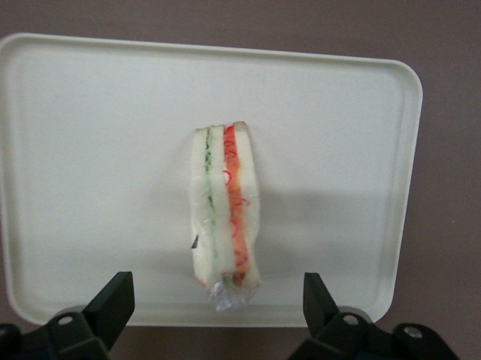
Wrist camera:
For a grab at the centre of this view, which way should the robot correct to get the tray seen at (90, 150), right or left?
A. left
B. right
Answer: A. left
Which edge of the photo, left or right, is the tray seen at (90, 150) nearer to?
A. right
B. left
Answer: B. left
